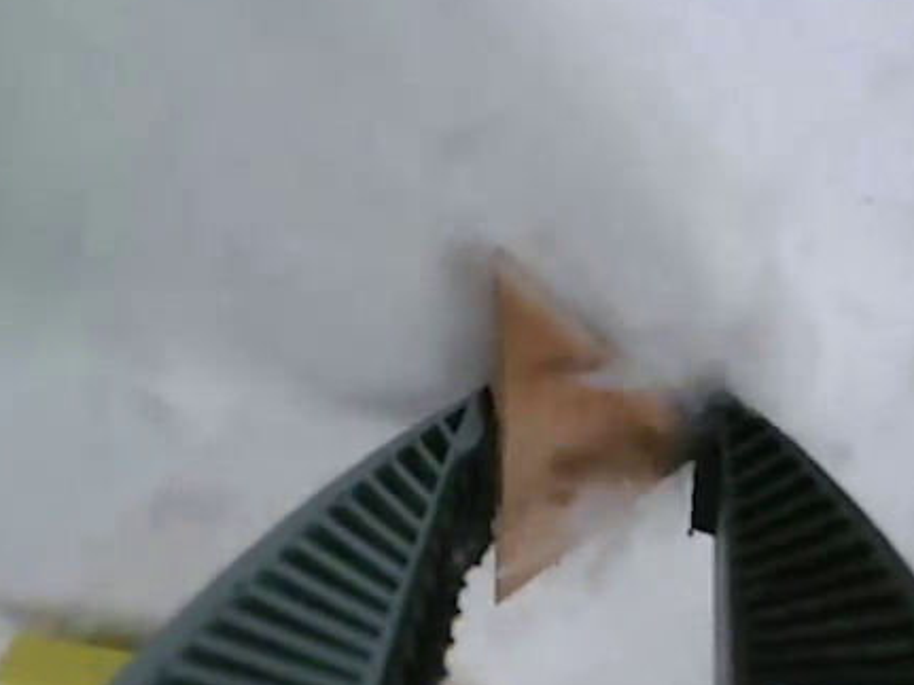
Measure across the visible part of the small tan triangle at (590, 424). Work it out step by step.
Physical size ≈ 2.3 cm
Opposite edges: (500, 427), (687, 422)
Apparent size = √((687 - 500)² + (427 - 422)²) = 187 px
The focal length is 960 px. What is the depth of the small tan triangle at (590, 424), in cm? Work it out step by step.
Depth = focal length · physical size / apparent size = 960 · 2.3 / 187 = 11.8 cm
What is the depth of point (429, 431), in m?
0.11
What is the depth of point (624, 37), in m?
0.10
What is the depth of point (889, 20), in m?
0.10
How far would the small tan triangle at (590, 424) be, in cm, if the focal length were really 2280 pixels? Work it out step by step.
Depth = focal length · physical size / apparent size = 2280 · 2.3 / 187 = 28.0 cm
